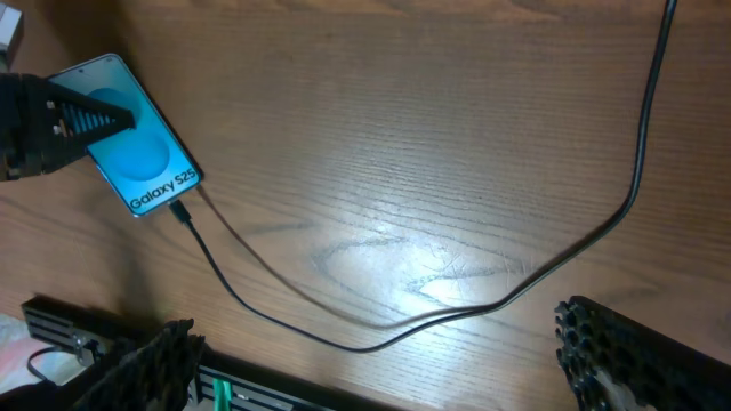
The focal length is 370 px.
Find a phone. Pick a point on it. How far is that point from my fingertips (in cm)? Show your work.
Where the fingertips would meet: at (361, 340), depth ≈ 9.5 cm
Phone: at (145, 164), depth ≈ 34.8 cm
Forward = object depth - fingertip depth = 34.8 - 9.5 = 25.3 cm
Right of the fingertips ≈ -20.4 cm
Down from the fingertips ≈ -7.2 cm
Total distance = √(forward² + right² + down²) = √(25.3² + (-20.4)² + (-7.2)²) = 33.3 cm
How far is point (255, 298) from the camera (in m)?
0.403
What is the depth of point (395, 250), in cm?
33.1
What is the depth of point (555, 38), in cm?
24.2
